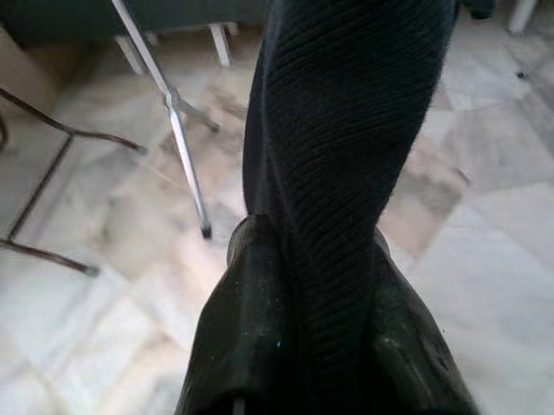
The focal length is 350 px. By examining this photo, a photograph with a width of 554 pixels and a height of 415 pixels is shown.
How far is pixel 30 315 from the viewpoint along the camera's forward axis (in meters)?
0.903

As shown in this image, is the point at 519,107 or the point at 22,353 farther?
the point at 519,107

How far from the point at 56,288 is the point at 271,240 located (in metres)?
1.074

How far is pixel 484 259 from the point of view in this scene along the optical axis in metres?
0.833

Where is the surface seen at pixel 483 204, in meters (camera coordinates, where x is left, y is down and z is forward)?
(-0.520, -0.004, 0.895)

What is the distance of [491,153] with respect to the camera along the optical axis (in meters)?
0.972

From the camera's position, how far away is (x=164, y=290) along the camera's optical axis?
0.885 metres

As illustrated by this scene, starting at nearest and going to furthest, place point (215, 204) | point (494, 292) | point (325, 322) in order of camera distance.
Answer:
point (325, 322)
point (494, 292)
point (215, 204)

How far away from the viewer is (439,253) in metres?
0.849

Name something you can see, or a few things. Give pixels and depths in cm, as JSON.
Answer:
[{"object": "rack leg", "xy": [182, 147], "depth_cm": 88.4}]

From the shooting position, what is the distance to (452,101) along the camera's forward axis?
1110 millimetres

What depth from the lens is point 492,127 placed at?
1.025 meters

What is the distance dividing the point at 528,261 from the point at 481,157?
305mm

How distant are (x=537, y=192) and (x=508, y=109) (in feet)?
1.010

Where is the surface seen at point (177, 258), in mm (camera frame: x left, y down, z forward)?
(272, 139, 930)

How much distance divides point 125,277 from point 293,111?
3.206ft

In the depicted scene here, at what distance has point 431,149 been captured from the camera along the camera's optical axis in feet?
3.326

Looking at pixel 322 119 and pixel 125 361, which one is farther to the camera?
pixel 125 361
